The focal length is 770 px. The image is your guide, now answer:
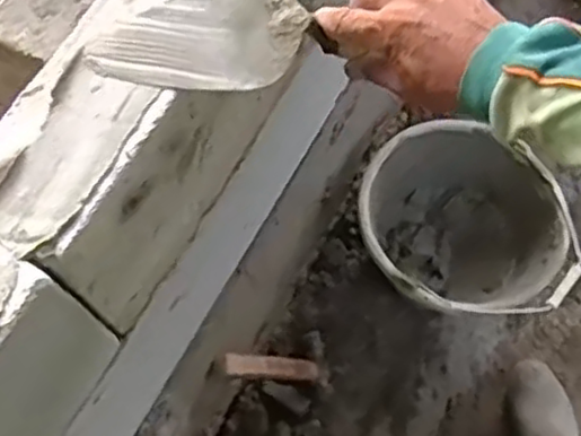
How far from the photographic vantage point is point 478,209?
1.229 meters

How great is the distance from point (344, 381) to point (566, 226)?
40.9cm

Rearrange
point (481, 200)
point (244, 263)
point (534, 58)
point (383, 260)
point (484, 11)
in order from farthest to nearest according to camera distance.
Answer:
point (481, 200) → point (383, 260) → point (244, 263) → point (484, 11) → point (534, 58)

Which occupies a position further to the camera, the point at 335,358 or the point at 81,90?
the point at 335,358

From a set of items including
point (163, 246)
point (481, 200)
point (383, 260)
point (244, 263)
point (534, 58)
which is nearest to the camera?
point (534, 58)

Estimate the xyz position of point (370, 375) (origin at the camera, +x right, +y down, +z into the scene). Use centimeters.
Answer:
(12.8, 25.1, 122.9)

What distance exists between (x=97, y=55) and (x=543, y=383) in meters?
0.969

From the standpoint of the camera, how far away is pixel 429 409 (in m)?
1.183

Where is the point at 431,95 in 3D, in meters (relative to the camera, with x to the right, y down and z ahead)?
(0.094, -0.082, 0.515)

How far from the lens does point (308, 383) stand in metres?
1.205

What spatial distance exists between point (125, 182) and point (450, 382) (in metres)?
0.835

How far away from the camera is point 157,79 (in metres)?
0.544

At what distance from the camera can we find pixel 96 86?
0.550 meters

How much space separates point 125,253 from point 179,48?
16.4cm

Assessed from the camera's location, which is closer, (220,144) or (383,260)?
(220,144)

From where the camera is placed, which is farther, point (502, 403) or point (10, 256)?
point (502, 403)

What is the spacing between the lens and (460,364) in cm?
124.2

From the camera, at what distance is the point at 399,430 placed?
1.203 metres

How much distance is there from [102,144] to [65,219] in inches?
2.32

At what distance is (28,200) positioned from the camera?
0.520 metres

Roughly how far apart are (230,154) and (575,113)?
0.339 meters

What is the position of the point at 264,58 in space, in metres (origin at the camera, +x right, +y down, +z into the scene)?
(-0.018, -0.112, 0.540)

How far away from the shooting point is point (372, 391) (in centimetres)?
121.8
